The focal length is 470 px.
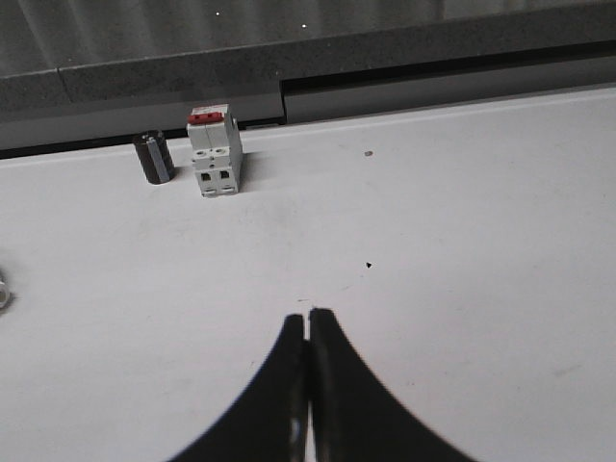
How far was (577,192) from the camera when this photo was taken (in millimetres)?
392

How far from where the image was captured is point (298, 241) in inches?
15.05

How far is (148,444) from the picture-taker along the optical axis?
25.9 cm

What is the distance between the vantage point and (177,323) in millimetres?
326

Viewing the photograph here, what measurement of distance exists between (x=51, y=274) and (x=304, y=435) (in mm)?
379

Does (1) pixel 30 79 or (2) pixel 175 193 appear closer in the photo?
(2) pixel 175 193

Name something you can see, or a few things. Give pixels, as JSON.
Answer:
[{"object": "ring", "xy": [3, 290]}]

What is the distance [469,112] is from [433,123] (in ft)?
0.151

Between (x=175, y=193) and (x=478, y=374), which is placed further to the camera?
(x=175, y=193)

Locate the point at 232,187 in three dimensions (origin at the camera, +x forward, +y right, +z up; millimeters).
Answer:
(447, -68, 31)

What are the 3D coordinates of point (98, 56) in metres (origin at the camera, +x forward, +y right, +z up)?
(0.520, -0.224, 0.178)

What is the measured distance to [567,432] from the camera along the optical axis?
23.7 cm

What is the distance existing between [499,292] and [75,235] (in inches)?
13.91

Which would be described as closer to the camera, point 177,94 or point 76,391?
point 76,391

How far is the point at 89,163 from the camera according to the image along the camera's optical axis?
53.4cm

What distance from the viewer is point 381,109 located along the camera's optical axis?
0.562 m

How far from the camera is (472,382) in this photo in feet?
0.872

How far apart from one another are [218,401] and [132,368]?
6.6 cm
